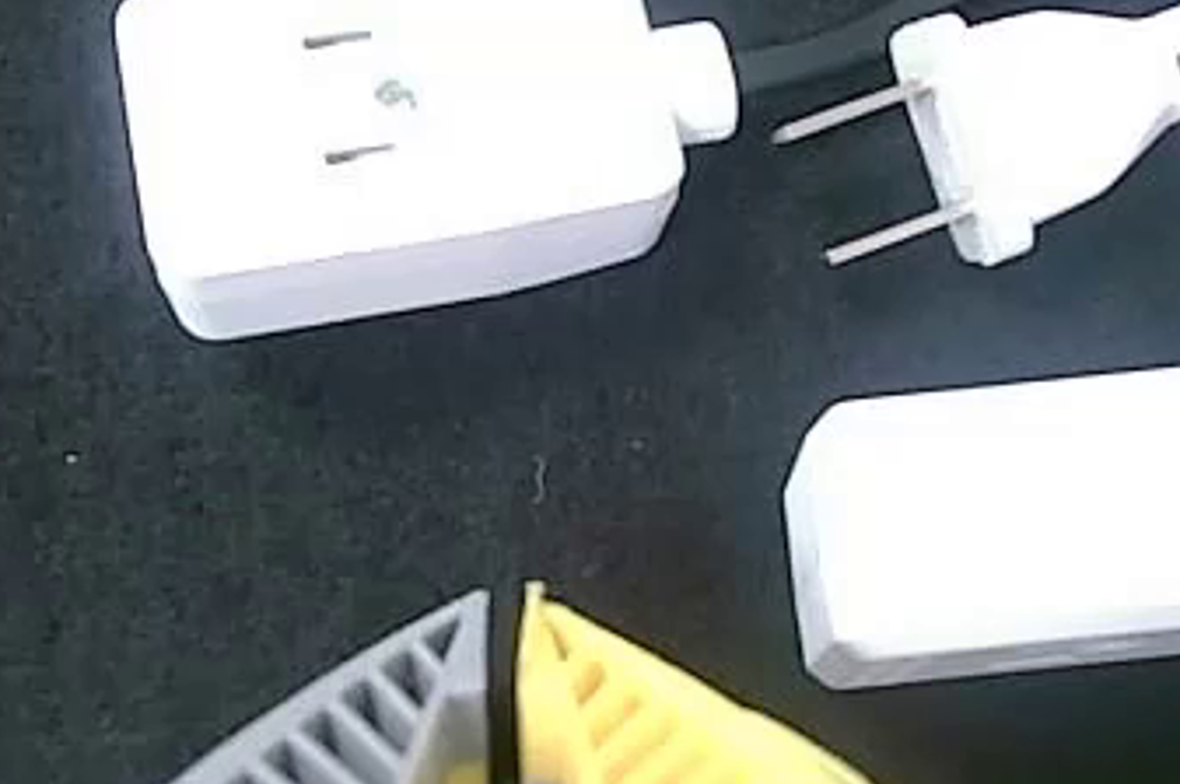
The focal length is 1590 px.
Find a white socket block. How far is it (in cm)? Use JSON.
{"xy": [393, 162], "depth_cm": 14.3}
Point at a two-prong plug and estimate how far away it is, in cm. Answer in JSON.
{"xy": [1041, 148], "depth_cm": 14.9}
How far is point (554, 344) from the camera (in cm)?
15.9
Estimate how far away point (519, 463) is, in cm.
15.6
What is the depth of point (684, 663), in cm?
15.1
